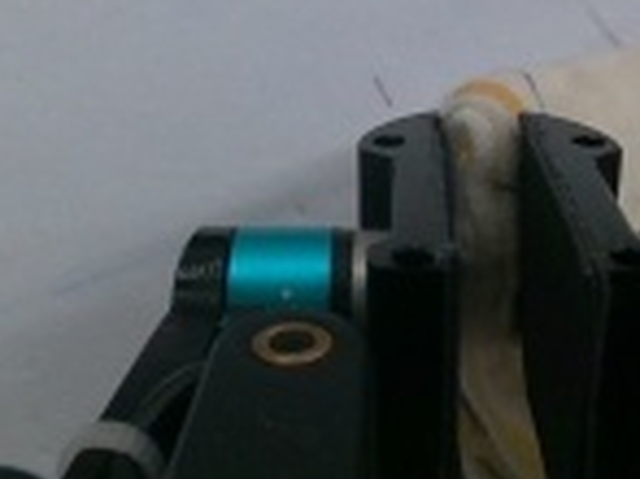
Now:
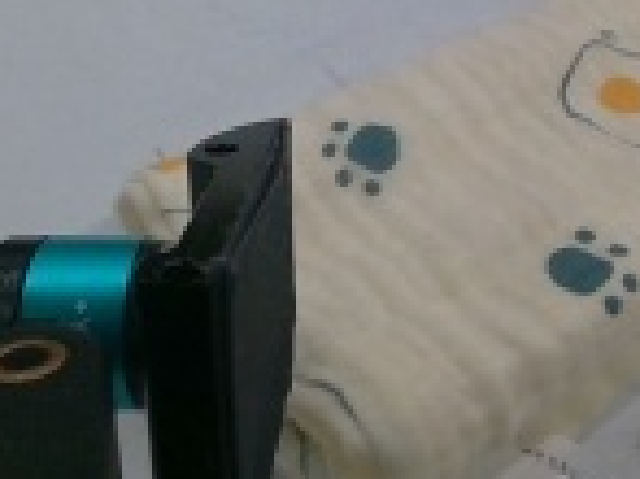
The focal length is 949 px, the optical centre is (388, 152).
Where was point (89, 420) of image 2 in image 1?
on the gripper
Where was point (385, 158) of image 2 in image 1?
out of view
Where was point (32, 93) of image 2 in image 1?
out of view
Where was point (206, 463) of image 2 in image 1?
on the gripper
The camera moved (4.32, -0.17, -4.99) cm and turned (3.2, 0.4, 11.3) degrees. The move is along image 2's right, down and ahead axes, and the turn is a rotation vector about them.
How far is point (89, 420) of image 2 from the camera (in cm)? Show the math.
Match in image 1: it moves with the camera, so can't triangulate
Estimated depth ≈ 6.2 cm
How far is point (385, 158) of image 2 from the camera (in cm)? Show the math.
Match in image 1: out of view, so can't triangulate
Estimated depth ≈ 17.5 cm
